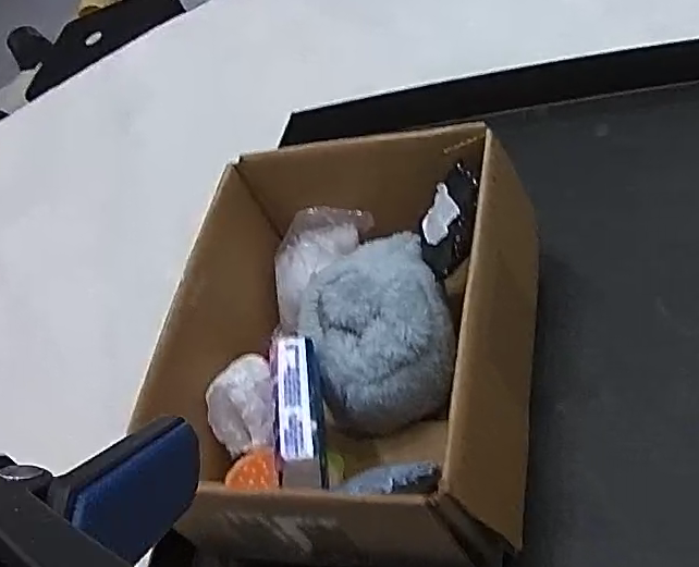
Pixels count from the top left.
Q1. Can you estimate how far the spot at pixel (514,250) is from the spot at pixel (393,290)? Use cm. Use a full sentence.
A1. Taking depth into account, the spot at pixel (393,290) and the spot at pixel (514,250) are 6.1cm apart.

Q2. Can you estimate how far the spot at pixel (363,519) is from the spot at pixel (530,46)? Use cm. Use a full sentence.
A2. Taking depth into account, the spot at pixel (530,46) and the spot at pixel (363,519) are 39.7cm apart.

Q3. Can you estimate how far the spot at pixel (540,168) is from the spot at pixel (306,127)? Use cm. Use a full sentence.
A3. Taking depth into account, the spot at pixel (306,127) and the spot at pixel (540,168) are 17.2cm apart.

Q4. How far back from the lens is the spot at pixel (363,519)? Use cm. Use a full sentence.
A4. The camera sees the spot at pixel (363,519) at a depth of 28.9cm.

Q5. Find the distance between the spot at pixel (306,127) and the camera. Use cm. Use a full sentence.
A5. The spot at pixel (306,127) appears at a camera distance of 55.8cm.

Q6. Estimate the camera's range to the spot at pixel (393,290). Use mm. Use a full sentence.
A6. The z-distance from the camera to the spot at pixel (393,290) is 361mm.

